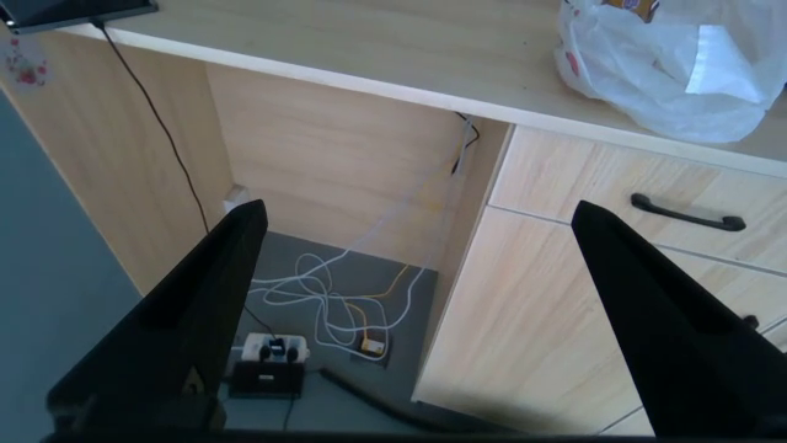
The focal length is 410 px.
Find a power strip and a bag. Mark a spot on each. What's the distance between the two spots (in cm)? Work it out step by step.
Power strip: at (260, 346), depth ≈ 119.0 cm
Bag: at (651, 62), depth ≈ 34.9 cm
Gap in the image plane ≈ 78.2 cm
Depth gap = 119.0 - 34.9 = 84.1 cm
Total distance = sqrt(gap in the image plane^2 + depth gap^2) = sqrt(78.2^2 + 84.1^2) = 114.8 cm
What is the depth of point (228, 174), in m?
1.27
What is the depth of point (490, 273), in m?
0.66
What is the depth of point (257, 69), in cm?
48.2
